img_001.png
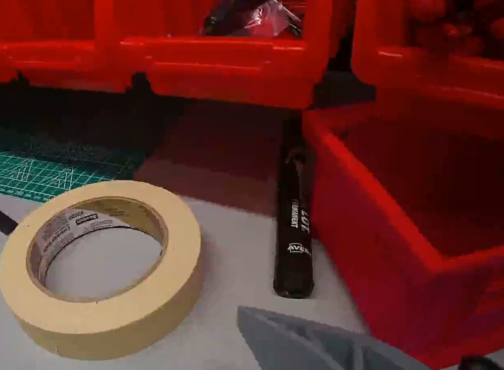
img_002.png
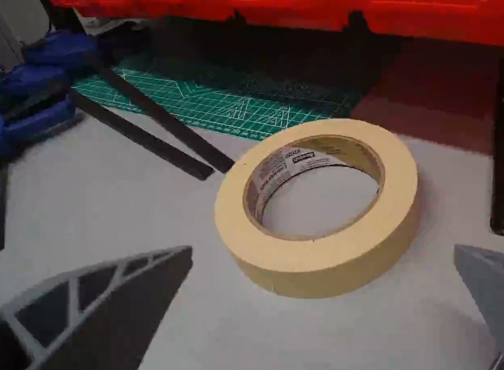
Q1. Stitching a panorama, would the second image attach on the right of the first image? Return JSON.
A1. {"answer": "no"}

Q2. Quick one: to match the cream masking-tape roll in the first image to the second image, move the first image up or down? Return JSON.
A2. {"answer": "up"}

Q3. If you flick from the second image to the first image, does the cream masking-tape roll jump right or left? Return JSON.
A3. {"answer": "left"}

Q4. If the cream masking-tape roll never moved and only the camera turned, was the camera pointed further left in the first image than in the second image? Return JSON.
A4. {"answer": "no"}

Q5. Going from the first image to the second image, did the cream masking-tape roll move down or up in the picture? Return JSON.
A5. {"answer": "up"}

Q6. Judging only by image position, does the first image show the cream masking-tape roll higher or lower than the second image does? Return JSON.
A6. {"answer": "lower"}

